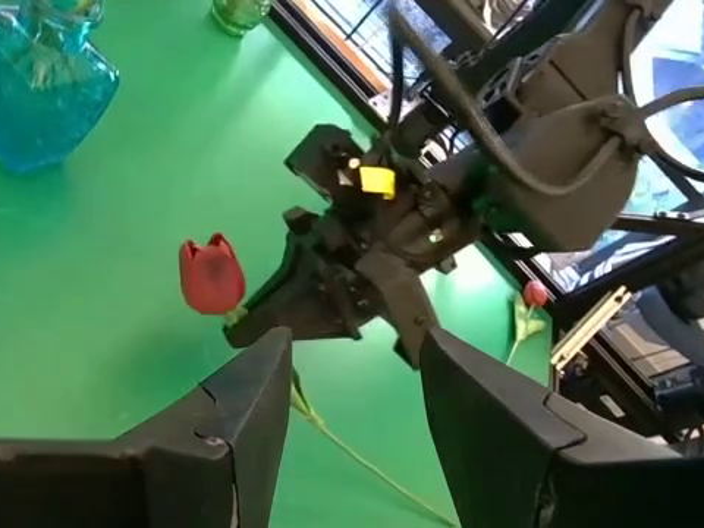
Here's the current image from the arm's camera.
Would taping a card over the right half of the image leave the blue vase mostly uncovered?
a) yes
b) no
a
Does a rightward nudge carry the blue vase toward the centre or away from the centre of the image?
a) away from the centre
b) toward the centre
b
